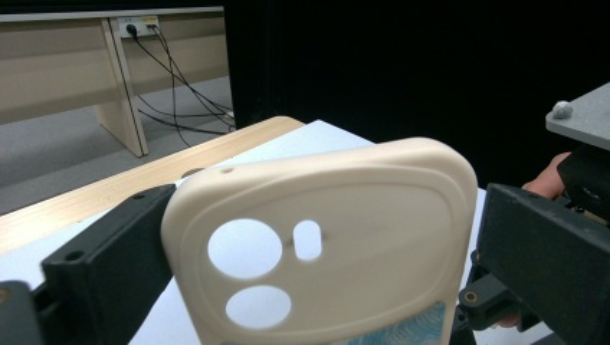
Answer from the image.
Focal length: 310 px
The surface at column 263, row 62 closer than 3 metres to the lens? yep
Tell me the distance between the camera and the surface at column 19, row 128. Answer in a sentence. From the viewpoint of this photo, the surface at column 19, row 128 is 1.84 metres away.
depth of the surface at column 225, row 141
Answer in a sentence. Seen from the camera, the surface at column 225, row 141 lies at a depth of 0.54 metres.
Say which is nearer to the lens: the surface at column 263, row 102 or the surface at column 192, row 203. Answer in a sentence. Of the surface at column 263, row 102 and the surface at column 192, row 203, nearest the camera position is the surface at column 192, row 203.
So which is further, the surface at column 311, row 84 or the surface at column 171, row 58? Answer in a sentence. Comparing how far the surface at column 311, row 84 and the surface at column 171, row 58 are from the camera, the farther is the surface at column 171, row 58.
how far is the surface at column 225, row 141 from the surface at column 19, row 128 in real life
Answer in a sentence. The direct distance between the surface at column 19, row 128 and the surface at column 225, row 141 works out to 2.03 metres.
